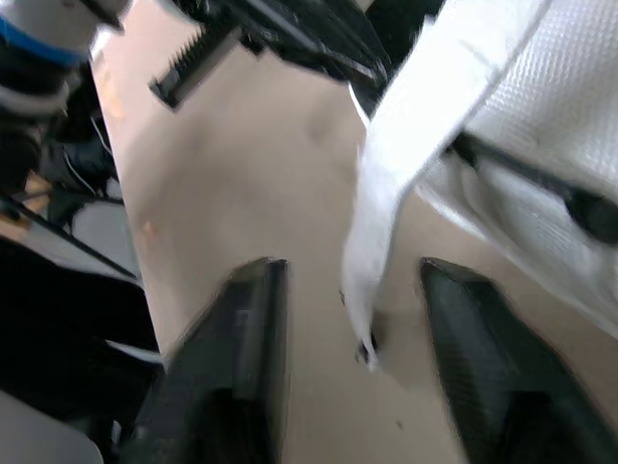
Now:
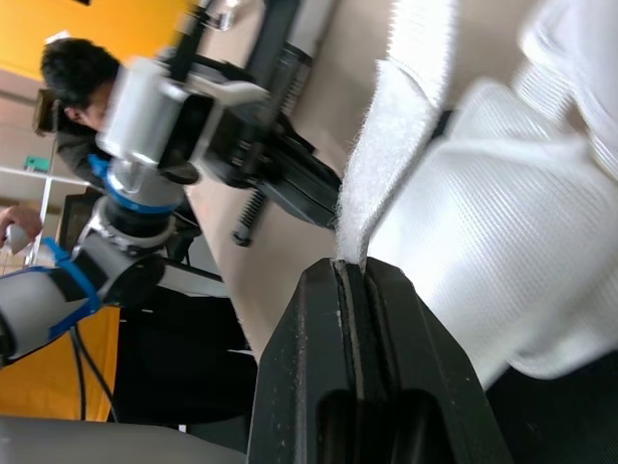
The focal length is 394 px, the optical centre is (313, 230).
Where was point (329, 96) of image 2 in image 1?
hidden
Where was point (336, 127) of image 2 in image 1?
hidden
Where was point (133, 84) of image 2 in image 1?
out of view
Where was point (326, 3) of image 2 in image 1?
out of view
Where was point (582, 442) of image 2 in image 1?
out of view
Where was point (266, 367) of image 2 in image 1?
on the gripper
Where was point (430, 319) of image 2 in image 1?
on the gripper
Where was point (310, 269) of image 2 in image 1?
on the gripper
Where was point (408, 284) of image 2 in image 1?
on the gripper
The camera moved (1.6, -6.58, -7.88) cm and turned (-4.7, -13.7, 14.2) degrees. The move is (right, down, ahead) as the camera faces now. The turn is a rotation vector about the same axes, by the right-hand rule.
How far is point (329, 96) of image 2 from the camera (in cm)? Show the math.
Match in image 1: hidden, so can't triangulate
Depth by eye ≈ 32.4 cm
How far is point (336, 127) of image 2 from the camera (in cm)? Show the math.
Match in image 1: hidden, so can't triangulate
Depth by eye ≈ 30.5 cm
